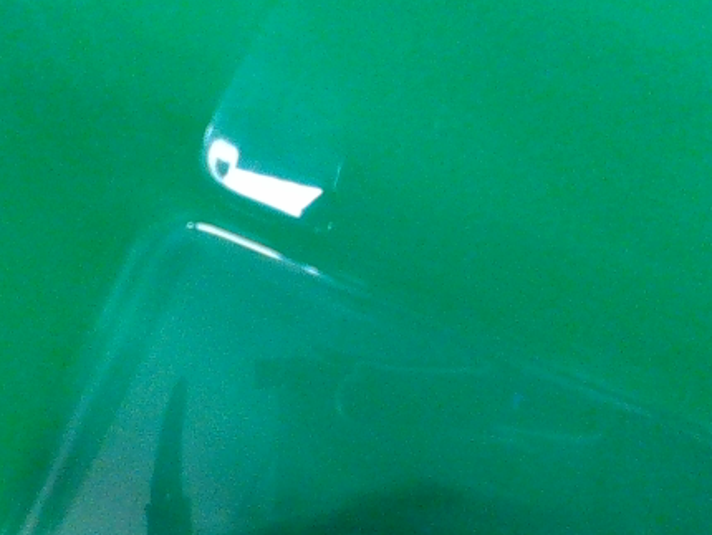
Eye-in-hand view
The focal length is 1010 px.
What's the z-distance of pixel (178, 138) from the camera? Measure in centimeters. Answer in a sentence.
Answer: Looking through the camera, pixel (178, 138) is about 15.2 centimeters away.
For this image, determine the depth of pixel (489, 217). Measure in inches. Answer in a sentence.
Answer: The distance from the camera to pixel (489, 217) is 5.9 inches.
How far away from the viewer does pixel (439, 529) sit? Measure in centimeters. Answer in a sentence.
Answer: The camera is separated from pixel (439, 529) by 15.6 centimeters.
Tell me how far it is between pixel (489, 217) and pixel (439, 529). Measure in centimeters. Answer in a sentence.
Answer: Pixel (489, 217) and pixel (439, 529) are 4.9 centimeters apart.
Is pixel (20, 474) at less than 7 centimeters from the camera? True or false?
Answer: False
